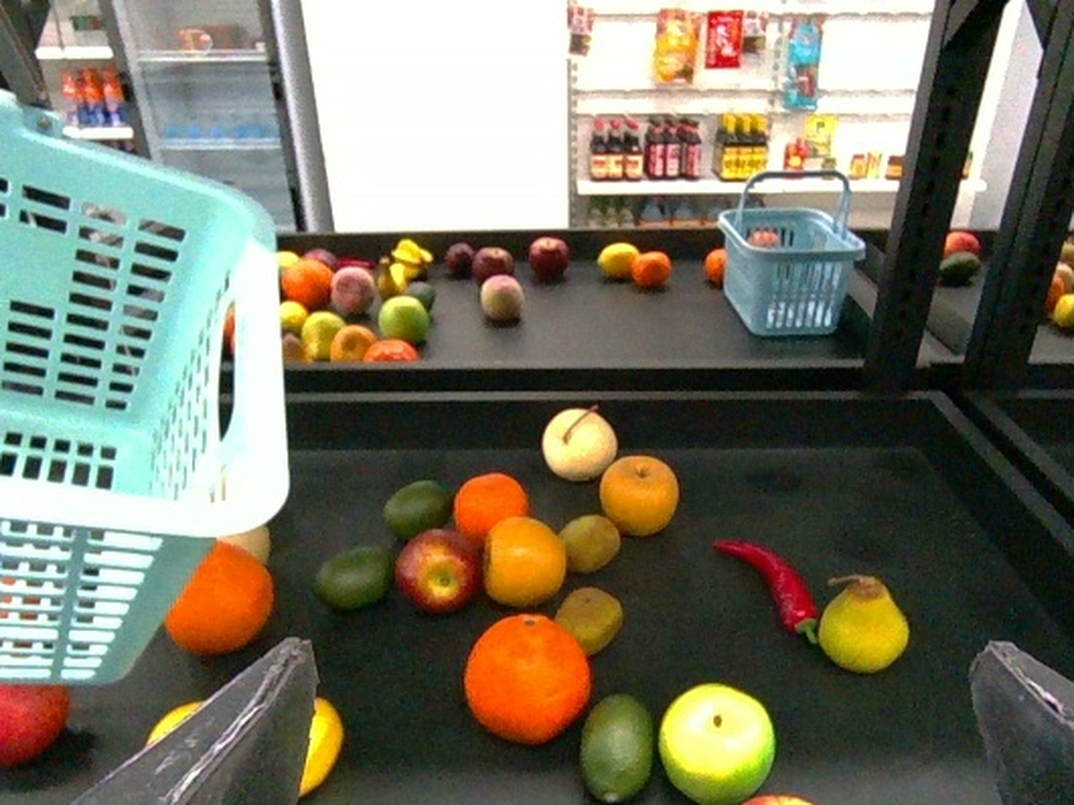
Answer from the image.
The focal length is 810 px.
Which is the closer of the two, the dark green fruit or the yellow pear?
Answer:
dark green fruit
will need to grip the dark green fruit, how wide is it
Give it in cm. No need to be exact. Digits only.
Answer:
5
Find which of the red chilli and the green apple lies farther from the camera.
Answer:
red chilli
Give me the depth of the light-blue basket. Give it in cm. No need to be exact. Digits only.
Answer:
57
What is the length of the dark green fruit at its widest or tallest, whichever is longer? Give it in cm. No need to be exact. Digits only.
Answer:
8
